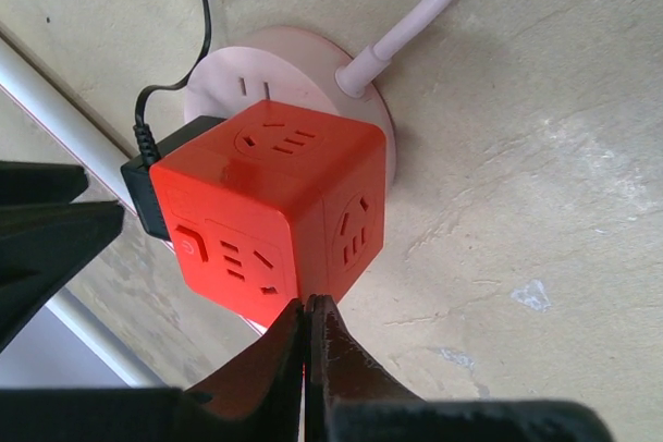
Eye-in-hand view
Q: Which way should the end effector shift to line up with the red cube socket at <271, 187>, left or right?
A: Left.
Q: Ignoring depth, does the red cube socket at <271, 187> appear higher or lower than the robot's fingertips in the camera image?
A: Higher.
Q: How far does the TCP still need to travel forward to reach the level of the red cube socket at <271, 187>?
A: 0.7 inches.
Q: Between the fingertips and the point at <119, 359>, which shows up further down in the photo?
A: The point at <119, 359>.
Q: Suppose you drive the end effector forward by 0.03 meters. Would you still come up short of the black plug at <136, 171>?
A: Yes.
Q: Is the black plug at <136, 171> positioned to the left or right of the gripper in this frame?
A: Left.
